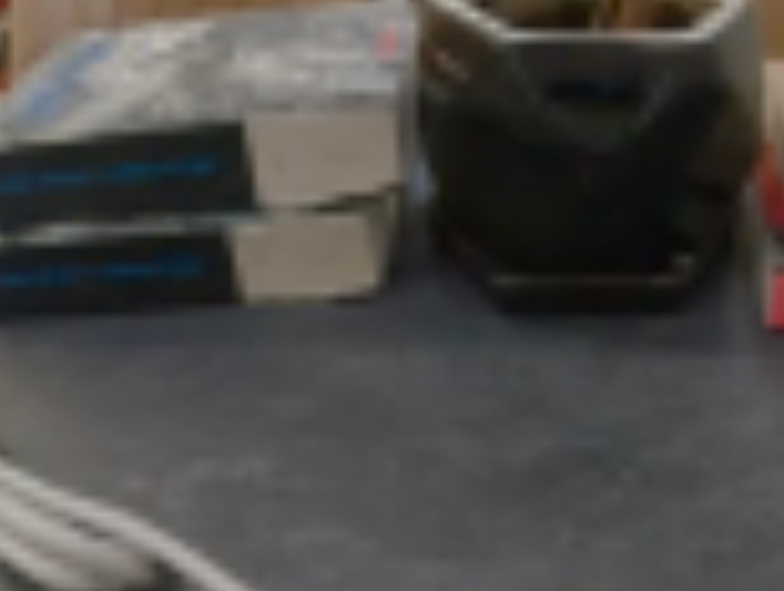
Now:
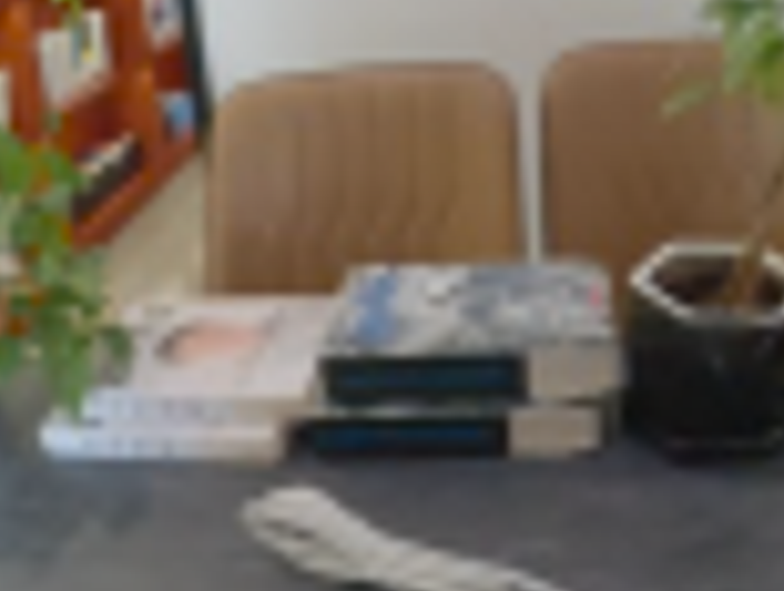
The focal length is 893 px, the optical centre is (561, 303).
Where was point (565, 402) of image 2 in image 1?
[315, 207]
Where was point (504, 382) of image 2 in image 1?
[218, 175]
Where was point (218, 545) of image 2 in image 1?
out of view
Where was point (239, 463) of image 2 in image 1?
out of view
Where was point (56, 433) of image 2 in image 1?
out of view
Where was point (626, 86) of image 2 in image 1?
out of view
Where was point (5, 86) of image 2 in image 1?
out of view
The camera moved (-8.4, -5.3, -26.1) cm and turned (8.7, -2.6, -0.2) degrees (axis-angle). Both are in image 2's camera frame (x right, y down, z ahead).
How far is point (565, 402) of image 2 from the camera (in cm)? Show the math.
In image 1: (315, 207)
Lens distortion: small
Corrected for the turn = (315, 207) rotated by (-8.7, 2.6, 0.2) degrees = (359, 343)
Shift in x = 359 - 565 = -206 px
Pixels from centre = 359 - 561 = -202 px
Depth = (focal length * move right - pixels from centre * move ahead) / shift = (893 * (-8.4) - (-202) * (-26.1)) / (-206) = (-7501.2 - 5272.2) / (-206) = -12773.4 / (-206) = 62.0 cm
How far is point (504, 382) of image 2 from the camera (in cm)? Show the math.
In image 1: (218, 175)
Lens distortion: too large to triangulate
Estimated depth: about 60.9 cm
